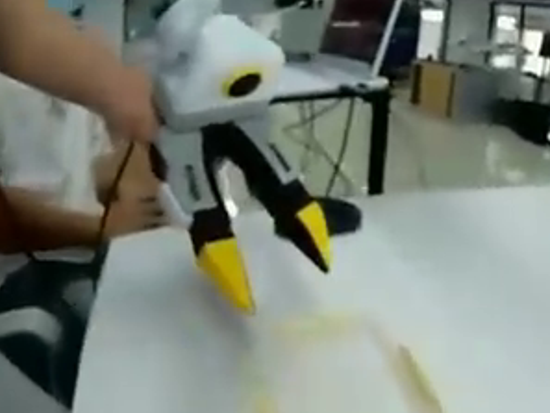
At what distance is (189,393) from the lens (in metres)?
0.252

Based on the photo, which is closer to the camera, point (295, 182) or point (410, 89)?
point (295, 182)

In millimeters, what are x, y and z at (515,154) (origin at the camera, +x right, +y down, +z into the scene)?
(2371, -635, 3437)

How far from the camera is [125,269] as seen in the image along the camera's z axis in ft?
1.355

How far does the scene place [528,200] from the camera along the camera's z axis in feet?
1.745

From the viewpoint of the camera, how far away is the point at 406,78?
511.8 centimetres

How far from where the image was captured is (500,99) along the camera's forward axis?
169.19 inches

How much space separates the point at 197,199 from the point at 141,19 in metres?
5.712

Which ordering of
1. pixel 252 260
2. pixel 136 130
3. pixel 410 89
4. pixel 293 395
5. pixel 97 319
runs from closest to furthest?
1. pixel 293 395
2. pixel 136 130
3. pixel 97 319
4. pixel 252 260
5. pixel 410 89

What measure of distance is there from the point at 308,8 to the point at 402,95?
5.882ft

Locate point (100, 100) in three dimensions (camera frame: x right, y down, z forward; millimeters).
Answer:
(-140, -88, 284)

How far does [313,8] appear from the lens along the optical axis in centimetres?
461.9

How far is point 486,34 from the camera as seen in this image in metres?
4.712

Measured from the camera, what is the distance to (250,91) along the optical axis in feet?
0.818

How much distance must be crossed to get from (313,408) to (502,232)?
34.7cm

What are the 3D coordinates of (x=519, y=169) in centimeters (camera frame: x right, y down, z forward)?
(214.0, -42.7, 303.9)

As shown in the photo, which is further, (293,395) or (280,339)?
(280,339)

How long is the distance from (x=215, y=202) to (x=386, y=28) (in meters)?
0.403

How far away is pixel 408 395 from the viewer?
0.758 ft

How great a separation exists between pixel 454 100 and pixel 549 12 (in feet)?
7.063

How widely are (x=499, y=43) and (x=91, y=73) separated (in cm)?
553.1

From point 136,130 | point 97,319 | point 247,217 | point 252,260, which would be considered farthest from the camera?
point 247,217

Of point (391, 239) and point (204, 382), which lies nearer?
point (204, 382)
